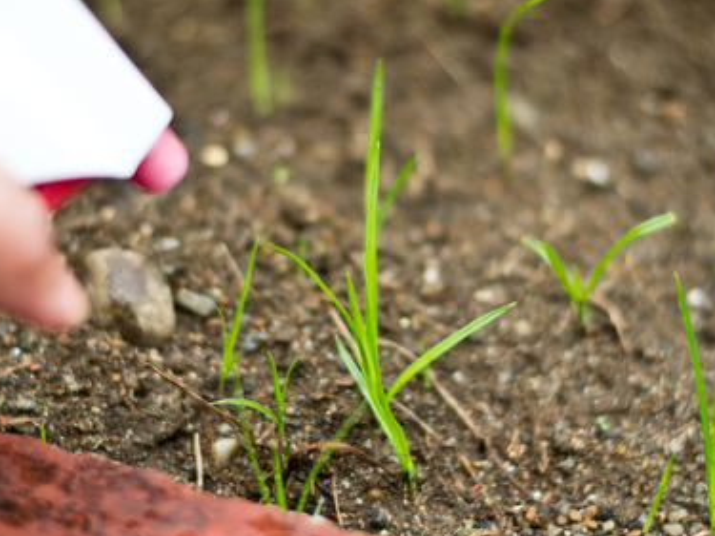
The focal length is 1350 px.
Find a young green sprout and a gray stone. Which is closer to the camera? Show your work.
Young green sprout: pixel (367, 321), depth ≈ 36.5 cm
Gray stone: pixel (130, 296), depth ≈ 40.7 cm
Compare the depths: 36.5 < 40.7
Closer: young green sprout
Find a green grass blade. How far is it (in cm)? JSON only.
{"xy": [502, 77], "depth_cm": 48.6}
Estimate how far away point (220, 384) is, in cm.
39.8
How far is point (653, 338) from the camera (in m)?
0.430
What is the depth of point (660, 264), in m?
0.457
